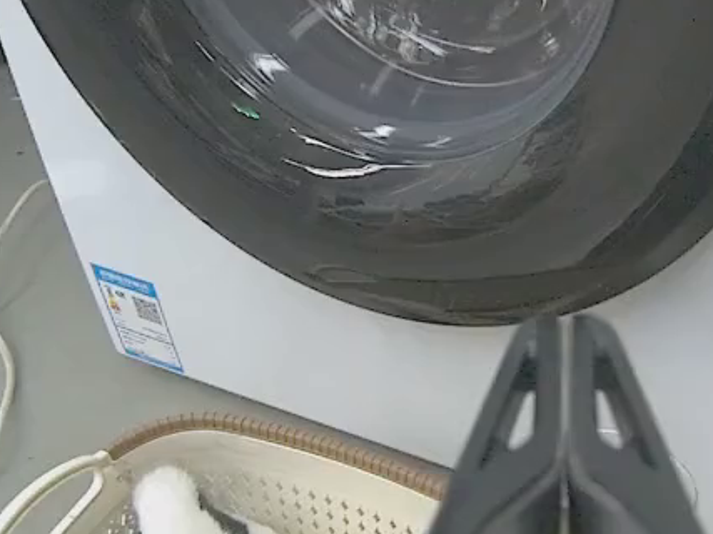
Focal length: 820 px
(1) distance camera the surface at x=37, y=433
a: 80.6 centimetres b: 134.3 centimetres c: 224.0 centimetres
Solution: a: 80.6 centimetres
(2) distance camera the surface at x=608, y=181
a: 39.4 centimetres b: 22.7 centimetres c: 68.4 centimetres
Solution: a: 39.4 centimetres
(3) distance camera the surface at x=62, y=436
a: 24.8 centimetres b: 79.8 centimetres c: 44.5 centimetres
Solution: b: 79.8 centimetres
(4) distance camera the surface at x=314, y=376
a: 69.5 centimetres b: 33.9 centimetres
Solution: a: 69.5 centimetres
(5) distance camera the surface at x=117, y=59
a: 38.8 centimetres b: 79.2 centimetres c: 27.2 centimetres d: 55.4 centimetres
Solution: d: 55.4 centimetres
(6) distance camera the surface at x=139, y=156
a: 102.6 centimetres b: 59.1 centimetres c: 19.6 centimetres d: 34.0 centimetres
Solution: b: 59.1 centimetres
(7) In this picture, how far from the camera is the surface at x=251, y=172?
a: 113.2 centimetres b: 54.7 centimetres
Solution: b: 54.7 centimetres
